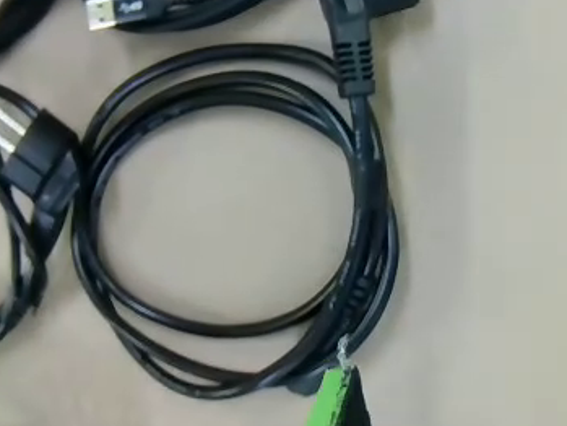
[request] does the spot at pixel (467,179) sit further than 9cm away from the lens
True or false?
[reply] True.
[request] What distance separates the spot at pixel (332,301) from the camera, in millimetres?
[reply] Its depth is about 227mm.
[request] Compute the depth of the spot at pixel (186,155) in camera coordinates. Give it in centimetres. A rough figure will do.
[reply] That's 27cm.
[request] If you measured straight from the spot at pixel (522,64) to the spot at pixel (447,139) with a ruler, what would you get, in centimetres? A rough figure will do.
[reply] They're about 4cm apart.
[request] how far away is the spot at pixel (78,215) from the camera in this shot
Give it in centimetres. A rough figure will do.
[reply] Depth: 27cm.
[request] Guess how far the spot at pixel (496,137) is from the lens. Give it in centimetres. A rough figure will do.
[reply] It's roughly 22cm from the lens.
